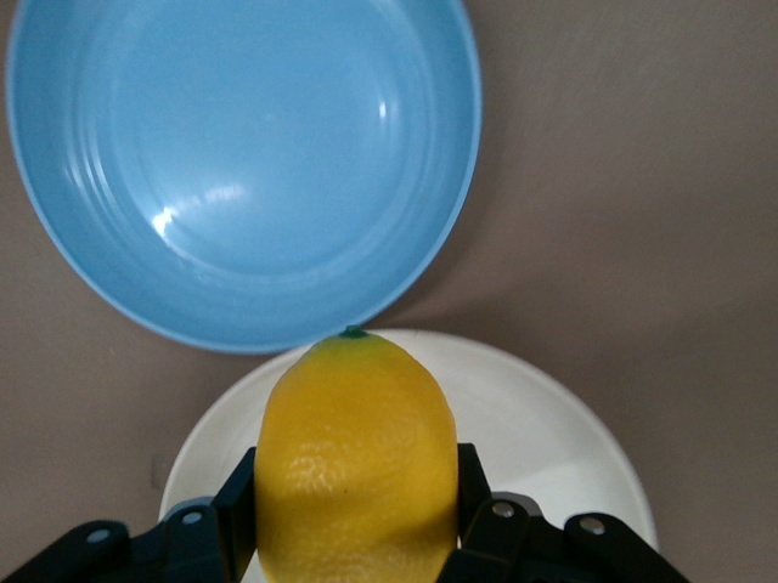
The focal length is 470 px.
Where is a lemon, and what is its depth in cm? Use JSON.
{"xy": [355, 462], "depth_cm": 11.3}
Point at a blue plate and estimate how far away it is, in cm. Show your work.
Pixel: (247, 169)
Edges: (23, 176), (471, 176)
Apparent size = 471 − 23 = 448 px
Actual size ≈ 18.8 cm
Depth = focal length × actual size ÷ apparent size = 470 × 18.8 ÷ 448 = 19.7 cm
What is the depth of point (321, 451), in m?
0.12
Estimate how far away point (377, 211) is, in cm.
20.8
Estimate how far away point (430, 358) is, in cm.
20.5
